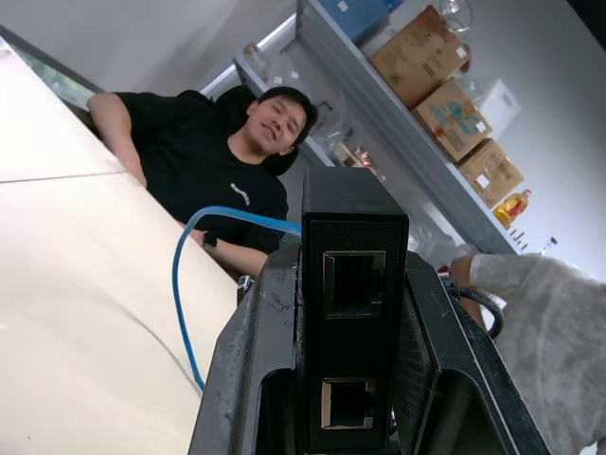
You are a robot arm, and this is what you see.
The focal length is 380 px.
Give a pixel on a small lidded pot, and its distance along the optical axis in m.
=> No small lidded pot in view, so I can't say.
Estimate depth: the spot at pixel (289, 100).
=> About 1.030 meters
Can the camera see the box right now?
=> Yes
